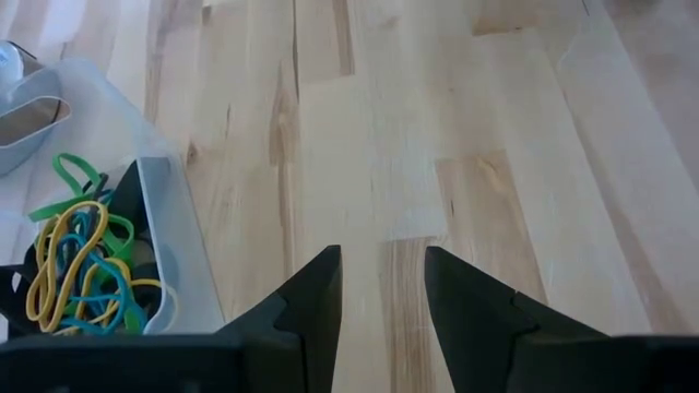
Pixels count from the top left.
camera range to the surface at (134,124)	0.284 meters
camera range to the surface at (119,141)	0.280 meters
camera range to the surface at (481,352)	0.070 meters
